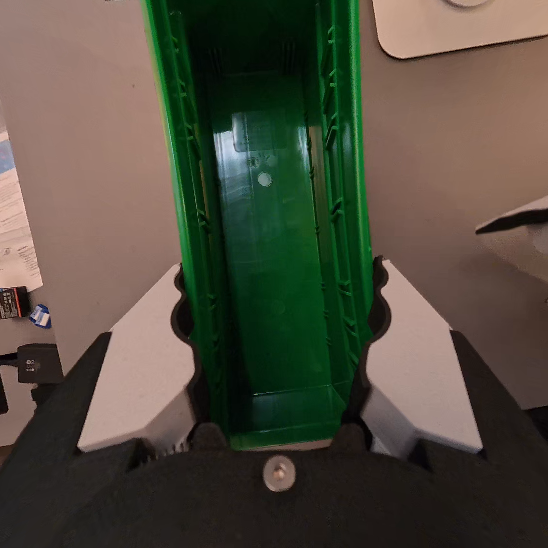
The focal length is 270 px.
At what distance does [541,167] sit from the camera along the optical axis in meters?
0.328

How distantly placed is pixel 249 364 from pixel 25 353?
53.7 cm

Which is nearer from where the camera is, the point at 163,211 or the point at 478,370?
the point at 478,370

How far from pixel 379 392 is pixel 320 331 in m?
0.142

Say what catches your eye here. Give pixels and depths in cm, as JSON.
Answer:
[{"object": "black adapter", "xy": [35, 363], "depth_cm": 50.3}, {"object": "small black block", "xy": [11, 307], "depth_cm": 50.6}, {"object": "long green bins", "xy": [273, 243], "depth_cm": 21.0}]

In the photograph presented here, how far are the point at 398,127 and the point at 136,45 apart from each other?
323 millimetres

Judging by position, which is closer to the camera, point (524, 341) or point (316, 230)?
point (316, 230)

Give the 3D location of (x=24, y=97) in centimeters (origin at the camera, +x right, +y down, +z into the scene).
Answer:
(-29.0, -20.4, 33.3)

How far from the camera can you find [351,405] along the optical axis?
0.257 ft

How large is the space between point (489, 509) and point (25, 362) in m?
0.688

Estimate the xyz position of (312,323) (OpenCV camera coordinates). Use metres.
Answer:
(0.031, 0.040, 0.206)

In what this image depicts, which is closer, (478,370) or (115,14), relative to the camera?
(478,370)

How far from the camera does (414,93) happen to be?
12.99 inches

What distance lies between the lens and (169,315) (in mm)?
93

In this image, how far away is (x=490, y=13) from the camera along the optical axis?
32.5 centimetres

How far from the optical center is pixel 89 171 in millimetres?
333

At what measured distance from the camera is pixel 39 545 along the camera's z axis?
0.140ft

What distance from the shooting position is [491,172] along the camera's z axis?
0.329m
